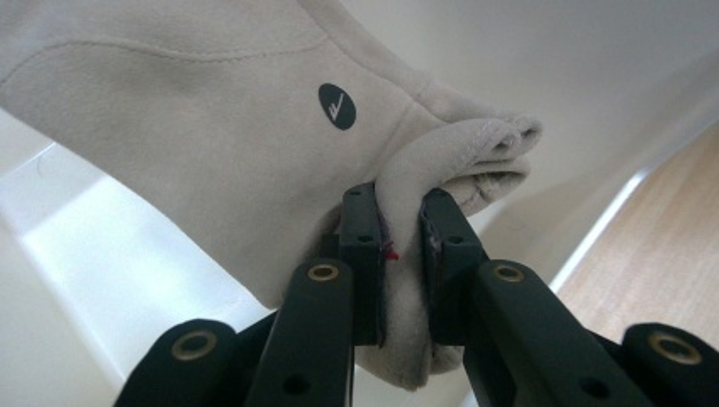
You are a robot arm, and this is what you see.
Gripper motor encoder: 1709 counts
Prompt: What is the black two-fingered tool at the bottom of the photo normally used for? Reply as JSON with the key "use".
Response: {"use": "gripping and picking up objects"}

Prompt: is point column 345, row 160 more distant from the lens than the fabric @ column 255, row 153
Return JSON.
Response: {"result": true}

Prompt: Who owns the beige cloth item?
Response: I can't tell from the photo who owns it.

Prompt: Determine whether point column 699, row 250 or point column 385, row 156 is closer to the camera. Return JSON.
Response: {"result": "point column 385, row 156"}

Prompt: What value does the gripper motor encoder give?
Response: The gripper motor encoder reads 1709 counts.

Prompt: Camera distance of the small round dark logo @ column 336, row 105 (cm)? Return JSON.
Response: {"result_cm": 13.3}

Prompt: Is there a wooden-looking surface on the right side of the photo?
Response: Yes, there is.

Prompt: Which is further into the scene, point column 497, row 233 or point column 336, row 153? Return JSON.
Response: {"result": "point column 497, row 233"}

